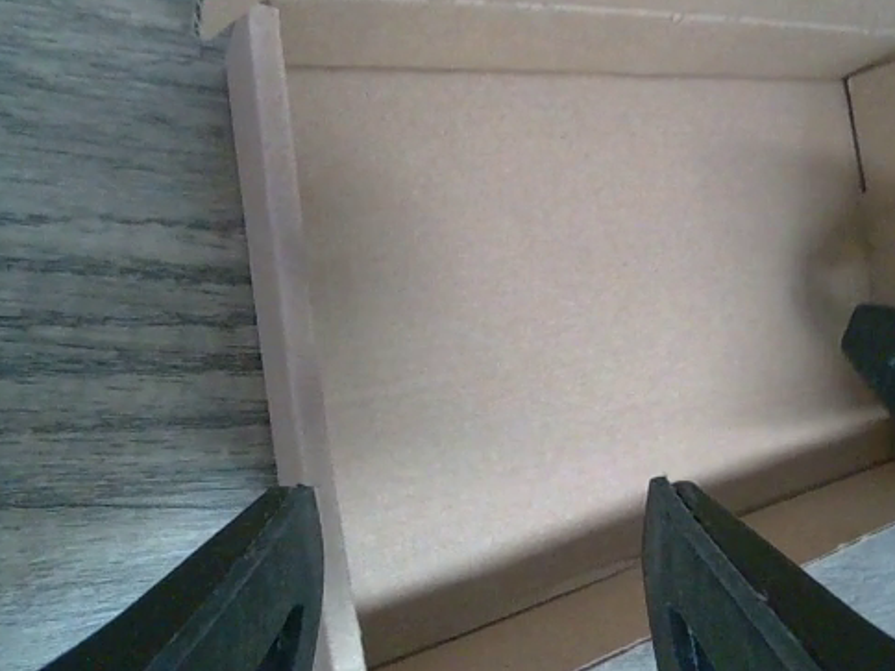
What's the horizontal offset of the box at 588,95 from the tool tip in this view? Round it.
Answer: 1 inch right, roughly.
